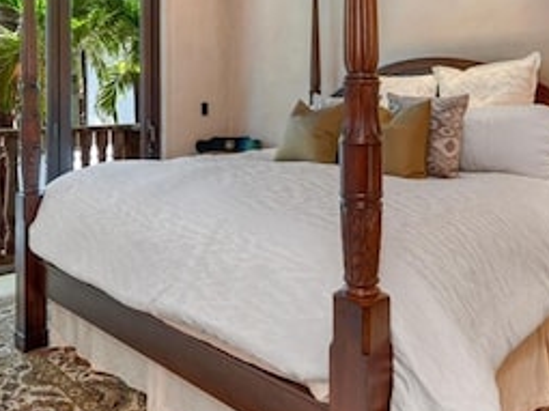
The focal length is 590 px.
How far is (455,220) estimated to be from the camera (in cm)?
184

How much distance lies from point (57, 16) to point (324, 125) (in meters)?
2.22

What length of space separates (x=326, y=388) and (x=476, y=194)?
98 centimetres

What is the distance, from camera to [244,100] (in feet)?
16.3

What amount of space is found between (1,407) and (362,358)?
1.60 m

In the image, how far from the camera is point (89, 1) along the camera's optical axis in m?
4.13

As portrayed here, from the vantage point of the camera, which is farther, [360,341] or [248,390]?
[248,390]

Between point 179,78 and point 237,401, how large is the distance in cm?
327

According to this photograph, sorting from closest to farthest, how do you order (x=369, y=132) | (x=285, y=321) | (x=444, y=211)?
(x=369, y=132) → (x=285, y=321) → (x=444, y=211)

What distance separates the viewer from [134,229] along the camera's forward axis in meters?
2.12

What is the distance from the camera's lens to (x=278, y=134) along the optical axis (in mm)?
4774

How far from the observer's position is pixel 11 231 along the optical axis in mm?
4053

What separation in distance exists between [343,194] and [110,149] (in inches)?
134

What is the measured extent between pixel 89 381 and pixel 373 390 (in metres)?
1.51

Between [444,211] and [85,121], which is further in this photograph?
[85,121]

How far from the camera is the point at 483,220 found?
192cm

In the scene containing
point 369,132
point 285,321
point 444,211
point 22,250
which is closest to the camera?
point 369,132

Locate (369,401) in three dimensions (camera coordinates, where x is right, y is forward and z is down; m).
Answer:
(0.21, 1.41, 0.42)

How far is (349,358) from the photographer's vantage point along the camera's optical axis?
4.64ft

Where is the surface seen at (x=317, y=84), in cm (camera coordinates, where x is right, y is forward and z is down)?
(31, 421, -89)

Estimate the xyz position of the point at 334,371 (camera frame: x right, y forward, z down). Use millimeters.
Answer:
(139, 1456, 369)

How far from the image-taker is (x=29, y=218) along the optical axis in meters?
2.66
